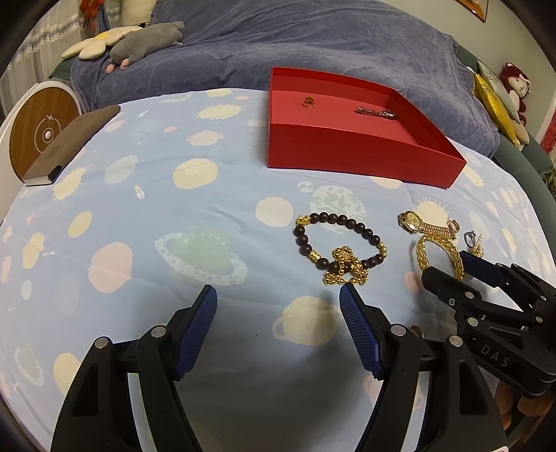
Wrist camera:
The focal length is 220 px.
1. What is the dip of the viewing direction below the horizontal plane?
about 54°
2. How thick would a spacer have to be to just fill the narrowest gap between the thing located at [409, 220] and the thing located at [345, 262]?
about 0.035 m
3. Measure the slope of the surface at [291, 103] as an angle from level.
about 1°
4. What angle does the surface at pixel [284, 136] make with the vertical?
about 1°
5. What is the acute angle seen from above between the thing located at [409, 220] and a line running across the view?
about 0°
